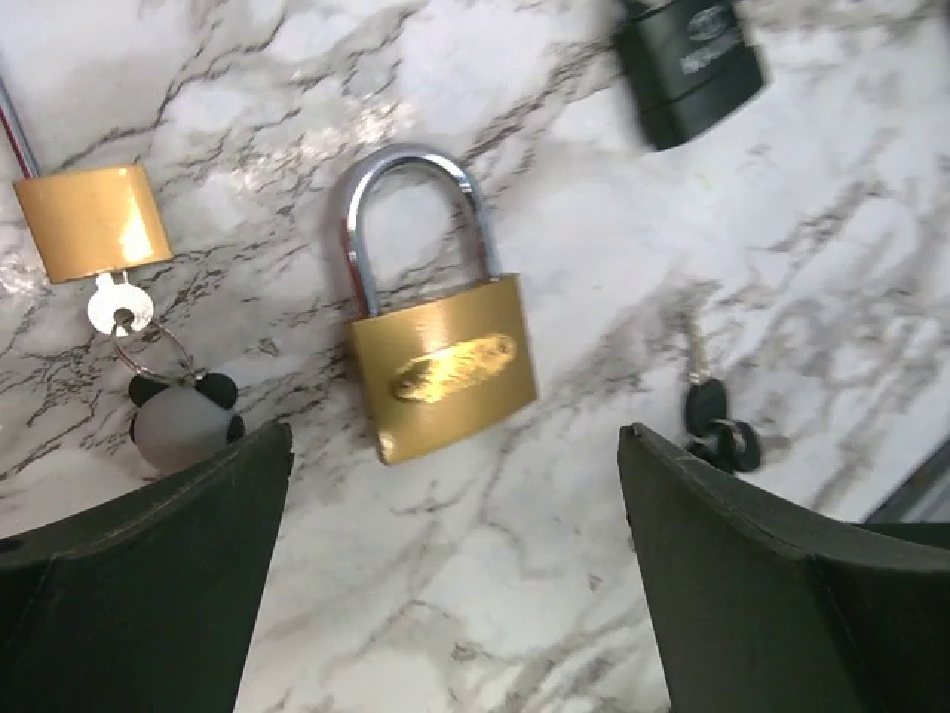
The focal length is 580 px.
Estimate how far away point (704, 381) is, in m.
0.28
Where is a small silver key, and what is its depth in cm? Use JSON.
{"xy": [113, 296], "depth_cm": 15.6}
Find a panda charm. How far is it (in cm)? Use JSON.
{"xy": [186, 422], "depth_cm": 15.8}
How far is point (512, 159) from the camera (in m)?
0.22
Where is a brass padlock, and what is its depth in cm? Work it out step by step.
Location: (447, 370)
Endpoints: (390, 145), (466, 435)
Apparent size = √((466 − 390)² + (435 − 145)²) = 300 px
Actual size ≈ 10.1 cm
Distance from the camera = focal length × actual size / apparent size = 580 × 10.1 / 300 = 19.5 cm
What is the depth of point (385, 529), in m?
0.22
